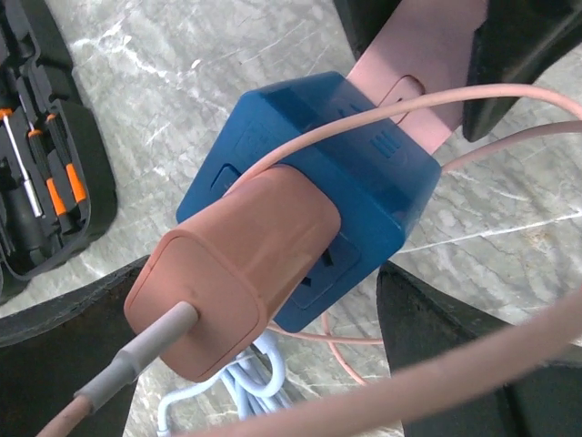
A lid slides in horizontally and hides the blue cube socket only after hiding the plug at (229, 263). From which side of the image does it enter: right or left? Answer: left
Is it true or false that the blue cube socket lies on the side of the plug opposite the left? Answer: true
